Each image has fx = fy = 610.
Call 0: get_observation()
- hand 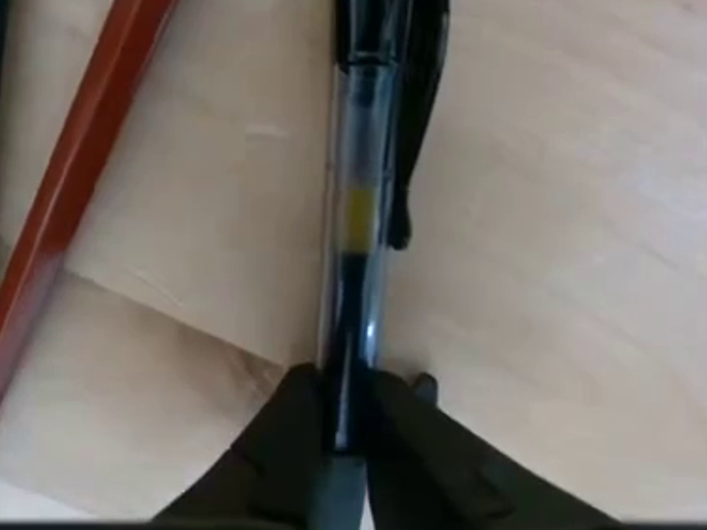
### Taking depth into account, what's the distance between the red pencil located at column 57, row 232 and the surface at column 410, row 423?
~54 mm

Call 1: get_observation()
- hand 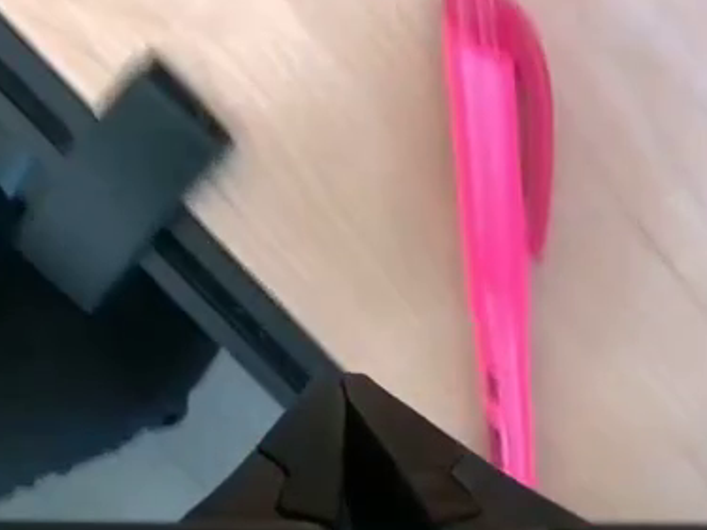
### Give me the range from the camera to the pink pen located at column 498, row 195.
~114 mm

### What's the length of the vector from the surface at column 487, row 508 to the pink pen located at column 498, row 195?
~66 mm

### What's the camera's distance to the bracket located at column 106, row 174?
~118 mm

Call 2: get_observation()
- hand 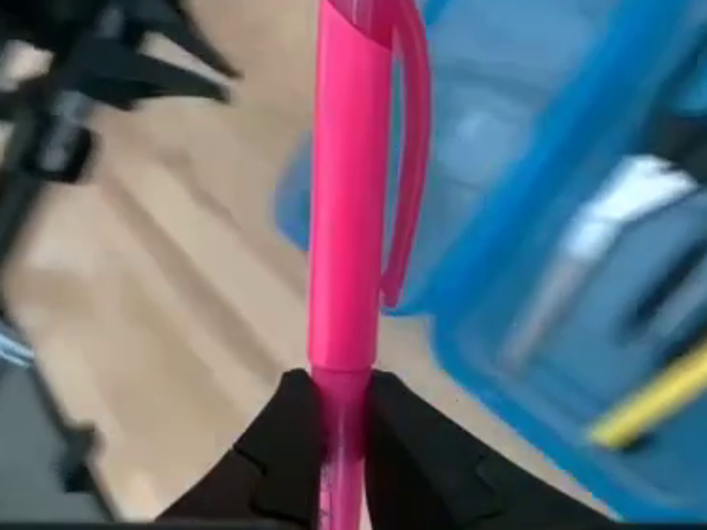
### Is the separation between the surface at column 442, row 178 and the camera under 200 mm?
No

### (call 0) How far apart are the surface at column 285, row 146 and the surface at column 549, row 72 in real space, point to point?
~34 mm

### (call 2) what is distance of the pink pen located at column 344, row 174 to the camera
~89 mm

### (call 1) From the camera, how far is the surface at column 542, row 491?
~144 mm

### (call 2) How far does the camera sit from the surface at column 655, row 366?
~275 mm

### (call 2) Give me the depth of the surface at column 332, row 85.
~87 mm

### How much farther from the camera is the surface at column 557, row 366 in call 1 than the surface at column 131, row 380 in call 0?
40 mm

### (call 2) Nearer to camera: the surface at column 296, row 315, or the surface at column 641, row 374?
The surface at column 641, row 374

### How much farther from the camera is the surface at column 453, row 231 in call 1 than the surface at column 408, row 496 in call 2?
50 mm

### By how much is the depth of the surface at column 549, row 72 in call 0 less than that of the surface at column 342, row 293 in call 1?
52 mm

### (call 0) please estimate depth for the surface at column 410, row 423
~82 mm

